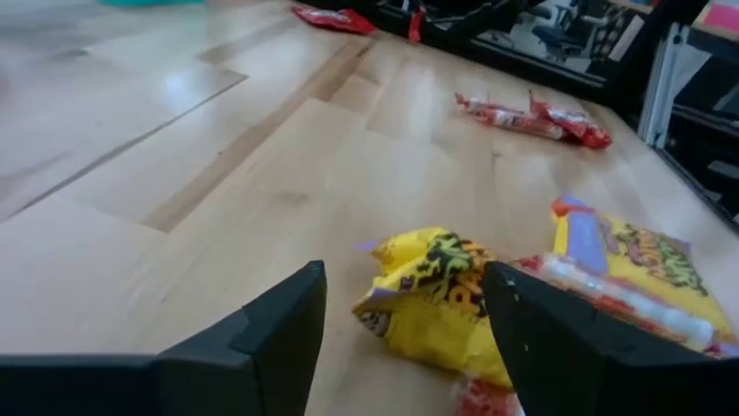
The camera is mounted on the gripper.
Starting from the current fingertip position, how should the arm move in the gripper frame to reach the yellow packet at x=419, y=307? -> 0.2 inches right, 0.4 inches down, 0.0 inches forward
